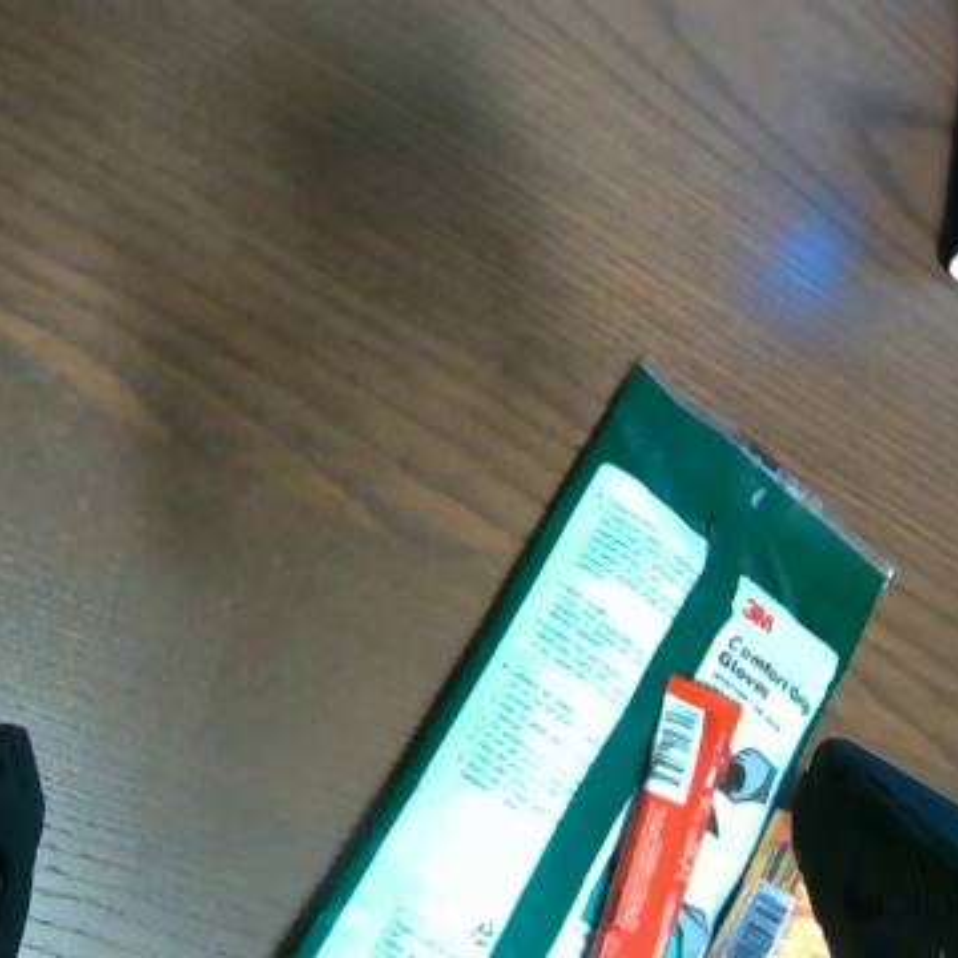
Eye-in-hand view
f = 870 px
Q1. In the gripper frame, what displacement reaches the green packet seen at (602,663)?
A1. 2.4 inches to the right, 4.4 inches down, 6.5 inches forward.

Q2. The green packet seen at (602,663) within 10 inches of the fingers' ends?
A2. Yes.

